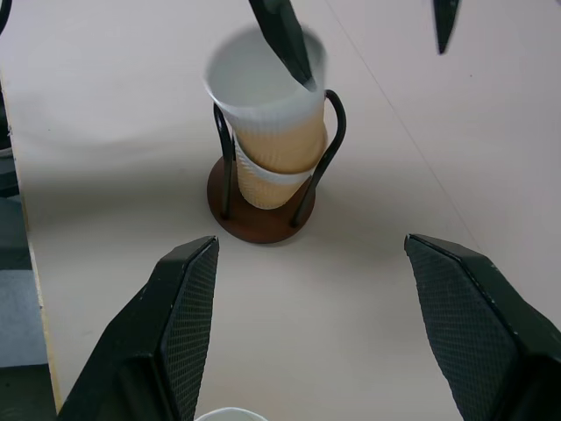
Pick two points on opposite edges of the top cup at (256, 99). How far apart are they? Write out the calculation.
Actual span ≈ 6.0 cm
Opposite edges: (213, 98), (323, 101)
Span in pixels = √((323 − 213)² + (101 − 98)²) = 110 px
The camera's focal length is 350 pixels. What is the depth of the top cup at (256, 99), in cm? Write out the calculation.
Depth = focal length × actual span ÷ span in pixels = 350 × 6.0 ÷ 110 = 19.1 cm
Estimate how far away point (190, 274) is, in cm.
7.5
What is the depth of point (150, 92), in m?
0.360
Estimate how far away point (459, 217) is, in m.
0.361
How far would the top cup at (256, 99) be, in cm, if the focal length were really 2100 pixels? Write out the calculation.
Depth = focal length × actual span ÷ span in pixels = 2100 × 6.0 ÷ 110 = 114.5 cm
